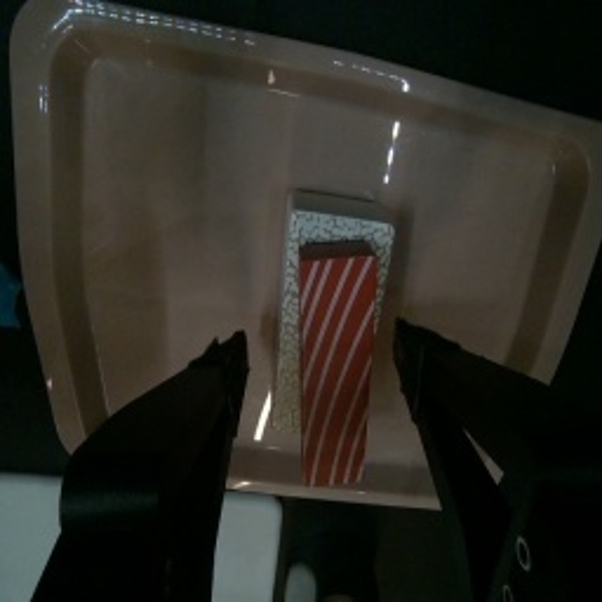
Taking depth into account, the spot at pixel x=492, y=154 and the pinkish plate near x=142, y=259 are 0.147 metres apart.
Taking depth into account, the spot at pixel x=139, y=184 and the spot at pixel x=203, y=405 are 0.084 metres apart.
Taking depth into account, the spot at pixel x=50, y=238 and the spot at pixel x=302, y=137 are 0.099 metres apart.
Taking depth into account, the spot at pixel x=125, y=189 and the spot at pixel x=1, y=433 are 0.122 metres apart.
